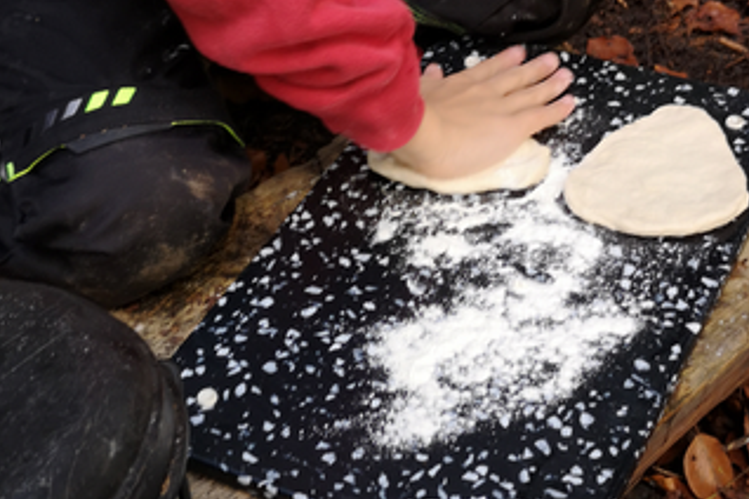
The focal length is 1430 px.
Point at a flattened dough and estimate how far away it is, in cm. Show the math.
Pixel: (660, 177)
Edge pixels: (564, 189), (740, 165)
Span in pixels = sqrt((740 - 564)^2 + (189 - 165)^2) = 178 px
True span ≈ 10.9 cm
Depth = focal length * true span / span in pixels = 1430 * 10.9 / 178 = 87.6 cm
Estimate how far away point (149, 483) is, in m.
0.630
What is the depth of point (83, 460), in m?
0.612
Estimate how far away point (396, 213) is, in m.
0.896
